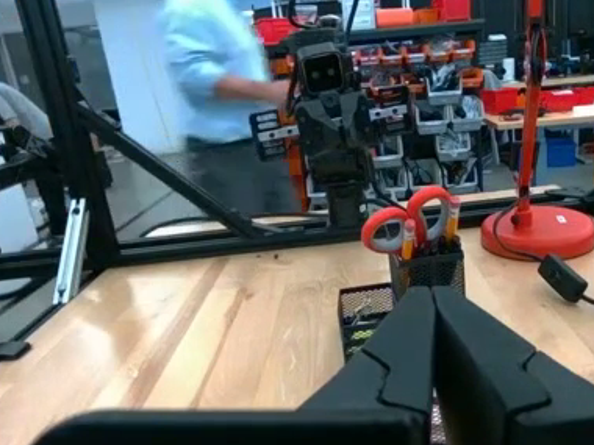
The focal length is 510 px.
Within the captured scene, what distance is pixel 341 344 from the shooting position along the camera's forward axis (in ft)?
1.56

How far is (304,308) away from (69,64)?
0.45 meters

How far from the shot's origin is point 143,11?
483.1cm

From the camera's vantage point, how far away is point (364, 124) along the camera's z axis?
570mm

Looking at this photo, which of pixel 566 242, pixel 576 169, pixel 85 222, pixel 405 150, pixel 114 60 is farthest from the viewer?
pixel 114 60

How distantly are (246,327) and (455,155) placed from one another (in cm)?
183.7

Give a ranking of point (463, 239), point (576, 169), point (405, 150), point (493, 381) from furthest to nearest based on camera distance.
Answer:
point (576, 169) > point (405, 150) > point (463, 239) > point (493, 381)

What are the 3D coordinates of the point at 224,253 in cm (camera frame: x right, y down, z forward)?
(-10.2, 4.6, 76.5)

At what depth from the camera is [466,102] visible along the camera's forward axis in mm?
2117

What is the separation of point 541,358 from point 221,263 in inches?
27.25

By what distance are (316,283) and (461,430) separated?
0.54 m

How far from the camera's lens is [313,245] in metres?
0.75

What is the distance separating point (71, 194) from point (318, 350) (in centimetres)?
45.0

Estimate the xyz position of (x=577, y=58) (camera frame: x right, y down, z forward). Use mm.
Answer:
(2148, -1267, 3580)

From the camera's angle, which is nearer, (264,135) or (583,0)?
(264,135)

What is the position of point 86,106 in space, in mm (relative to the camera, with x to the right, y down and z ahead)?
(-272, -153, 717)

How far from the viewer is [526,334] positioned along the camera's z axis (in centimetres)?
43.6

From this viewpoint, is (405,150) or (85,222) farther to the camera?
(405,150)

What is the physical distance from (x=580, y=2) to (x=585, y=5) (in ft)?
0.15

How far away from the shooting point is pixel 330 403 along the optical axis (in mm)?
59

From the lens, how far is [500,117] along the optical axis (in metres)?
2.25

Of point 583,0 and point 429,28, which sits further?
point 583,0

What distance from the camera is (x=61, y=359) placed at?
0.54 meters
